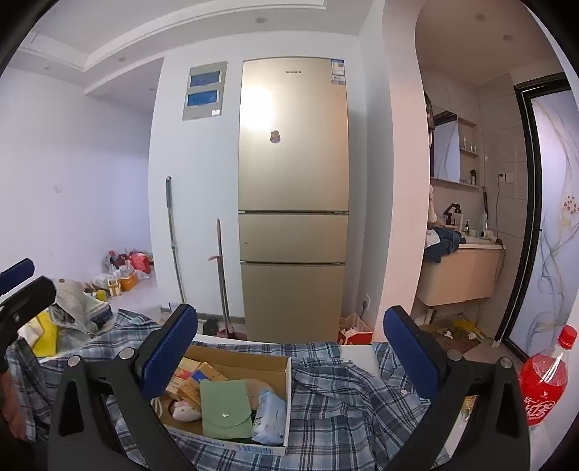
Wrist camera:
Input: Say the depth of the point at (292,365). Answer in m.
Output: 0.384 metres
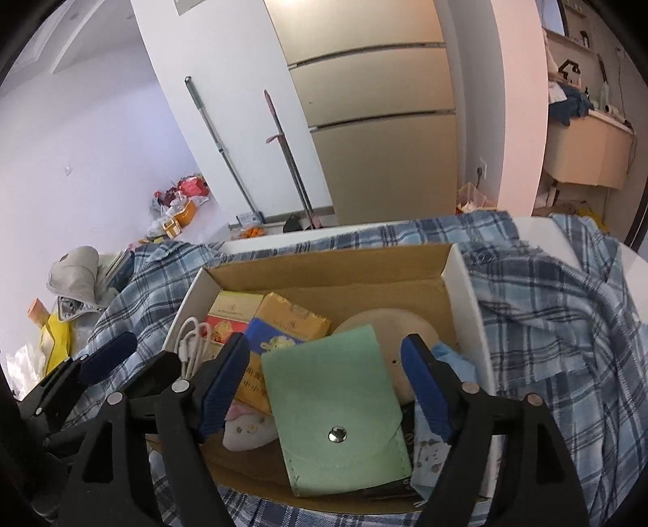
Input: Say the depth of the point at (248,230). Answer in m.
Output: 1.727 metres
